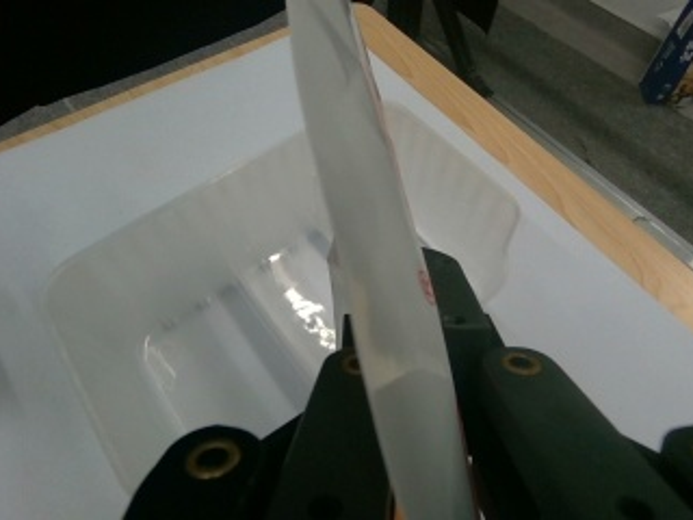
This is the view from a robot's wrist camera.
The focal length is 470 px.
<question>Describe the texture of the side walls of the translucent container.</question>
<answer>Ribbed, with vertical ridges</answer>
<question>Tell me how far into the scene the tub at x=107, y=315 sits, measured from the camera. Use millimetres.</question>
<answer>285</answer>
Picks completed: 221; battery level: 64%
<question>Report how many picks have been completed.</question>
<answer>221 picks have been completed.</answer>
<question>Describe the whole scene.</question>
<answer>Dark gripper fingers hold a thin, whitish item upright in front of the camera. Behind it, a translucent plastic container sits on a white tabletop with a light wood edge. Grey flooring and part of a blue box are visible beyond the table.</answer>
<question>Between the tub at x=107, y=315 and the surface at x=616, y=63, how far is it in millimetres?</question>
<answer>1688</answer>
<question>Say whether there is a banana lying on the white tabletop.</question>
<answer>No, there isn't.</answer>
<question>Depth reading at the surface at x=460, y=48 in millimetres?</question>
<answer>1383</answer>
